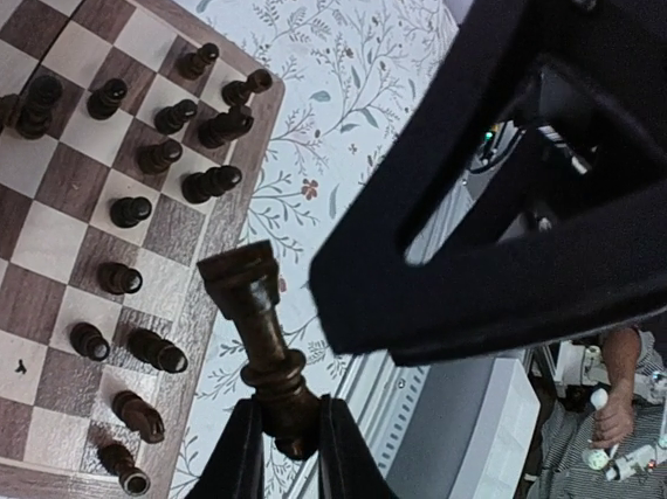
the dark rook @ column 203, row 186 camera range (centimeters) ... 20.1
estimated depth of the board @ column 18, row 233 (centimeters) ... 15.1
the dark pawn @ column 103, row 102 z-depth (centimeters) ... 16.7
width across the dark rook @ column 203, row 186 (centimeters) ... 1.4
